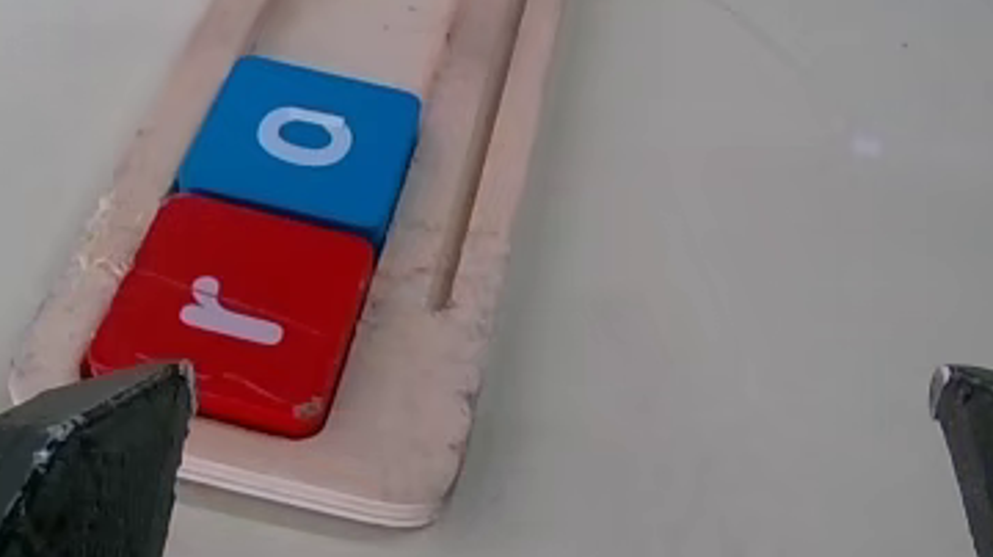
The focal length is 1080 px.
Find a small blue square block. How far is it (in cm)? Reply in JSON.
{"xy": [296, 142], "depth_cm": 16.4}
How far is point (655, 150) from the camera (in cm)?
18.9
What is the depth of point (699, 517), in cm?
14.8
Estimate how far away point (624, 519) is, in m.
0.146
